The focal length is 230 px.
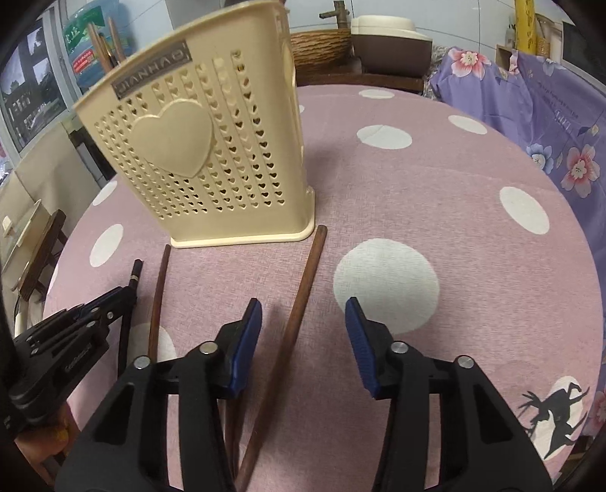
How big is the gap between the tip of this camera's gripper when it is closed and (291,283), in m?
0.028

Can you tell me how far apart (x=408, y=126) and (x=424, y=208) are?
167 millimetres

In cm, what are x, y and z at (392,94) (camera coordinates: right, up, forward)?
(17.6, 29.6, 36.5)

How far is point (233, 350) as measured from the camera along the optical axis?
7.3cm

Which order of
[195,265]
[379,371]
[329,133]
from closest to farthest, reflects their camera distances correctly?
[379,371] < [195,265] < [329,133]

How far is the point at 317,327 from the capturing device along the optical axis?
13.2 cm

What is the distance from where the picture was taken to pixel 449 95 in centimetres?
44.1

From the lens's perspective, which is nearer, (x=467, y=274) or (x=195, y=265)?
(x=467, y=274)

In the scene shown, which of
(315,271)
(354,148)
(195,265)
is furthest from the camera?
(354,148)

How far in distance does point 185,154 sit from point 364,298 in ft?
0.450

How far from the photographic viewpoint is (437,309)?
0.124m

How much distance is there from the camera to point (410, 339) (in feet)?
0.383

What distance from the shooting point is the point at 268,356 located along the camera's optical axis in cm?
12.5

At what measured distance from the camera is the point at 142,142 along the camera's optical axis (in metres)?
0.102

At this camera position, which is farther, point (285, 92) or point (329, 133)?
point (329, 133)

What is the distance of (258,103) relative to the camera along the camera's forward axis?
0.301 ft

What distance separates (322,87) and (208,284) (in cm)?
47.2

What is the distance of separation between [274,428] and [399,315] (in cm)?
9.8

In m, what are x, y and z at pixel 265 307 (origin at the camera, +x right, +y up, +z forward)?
(-0.025, -0.040, 0.145)

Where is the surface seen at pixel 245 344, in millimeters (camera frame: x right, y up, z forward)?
(-22, -38, 81)

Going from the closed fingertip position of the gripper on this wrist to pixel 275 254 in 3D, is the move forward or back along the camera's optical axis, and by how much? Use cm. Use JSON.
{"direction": "forward", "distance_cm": 4.1}

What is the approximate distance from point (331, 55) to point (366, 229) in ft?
2.273

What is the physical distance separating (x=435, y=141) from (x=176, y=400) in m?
0.364

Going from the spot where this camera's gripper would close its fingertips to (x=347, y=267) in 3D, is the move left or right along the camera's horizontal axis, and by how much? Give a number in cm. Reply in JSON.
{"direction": "right", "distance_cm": 2.8}

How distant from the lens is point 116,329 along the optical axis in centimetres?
14.5

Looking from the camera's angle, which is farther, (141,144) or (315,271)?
(315,271)

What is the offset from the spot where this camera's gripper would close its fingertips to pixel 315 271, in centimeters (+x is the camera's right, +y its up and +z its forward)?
(0.7, 1.8, 2.5)
